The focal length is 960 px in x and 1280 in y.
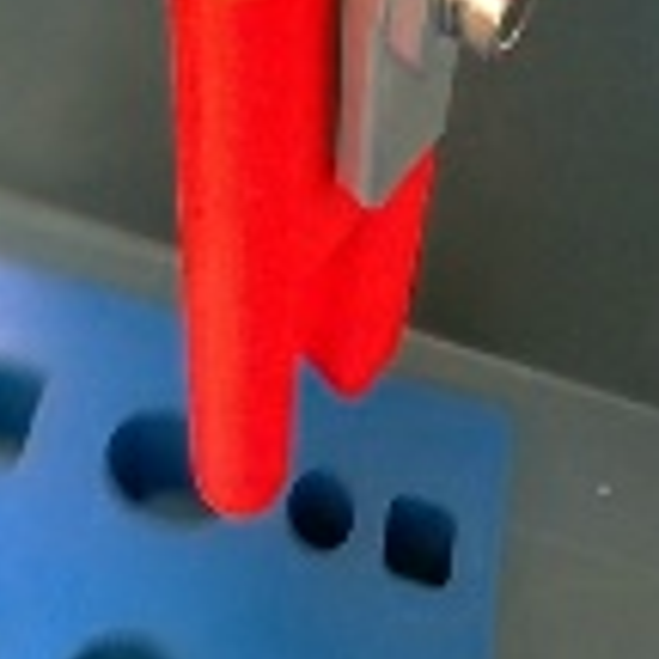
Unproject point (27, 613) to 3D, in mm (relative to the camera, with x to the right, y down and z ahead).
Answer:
(-94, 66, 292)

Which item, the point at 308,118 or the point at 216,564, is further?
the point at 216,564

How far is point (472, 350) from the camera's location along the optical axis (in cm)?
41.0

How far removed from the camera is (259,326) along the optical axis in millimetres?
150

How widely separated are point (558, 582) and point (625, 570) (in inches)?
1.06

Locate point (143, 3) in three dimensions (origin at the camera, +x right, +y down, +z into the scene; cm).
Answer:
(-7.1, -9.3, 35.3)

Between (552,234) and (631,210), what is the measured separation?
0.030 metres

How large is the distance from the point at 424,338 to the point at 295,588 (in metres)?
0.130

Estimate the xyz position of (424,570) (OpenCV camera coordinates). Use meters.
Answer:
(0.033, 0.064, 0.342)

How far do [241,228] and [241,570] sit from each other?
0.184m

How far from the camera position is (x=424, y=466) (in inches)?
12.90

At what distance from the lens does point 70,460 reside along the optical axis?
1.031ft

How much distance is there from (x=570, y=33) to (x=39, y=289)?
201 millimetres

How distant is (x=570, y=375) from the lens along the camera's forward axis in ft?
1.331

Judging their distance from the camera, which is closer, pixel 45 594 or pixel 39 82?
pixel 45 594

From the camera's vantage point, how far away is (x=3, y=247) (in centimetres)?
40.9

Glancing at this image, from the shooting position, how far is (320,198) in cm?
14.0

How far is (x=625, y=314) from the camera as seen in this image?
0.385 metres

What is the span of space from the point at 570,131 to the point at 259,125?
248 millimetres

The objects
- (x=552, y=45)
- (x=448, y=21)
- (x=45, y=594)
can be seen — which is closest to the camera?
(x=448, y=21)

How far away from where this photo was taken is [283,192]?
0.439ft

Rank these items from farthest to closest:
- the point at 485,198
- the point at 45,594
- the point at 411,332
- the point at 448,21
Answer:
1. the point at 411,332
2. the point at 485,198
3. the point at 45,594
4. the point at 448,21

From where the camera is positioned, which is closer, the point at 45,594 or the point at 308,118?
the point at 308,118
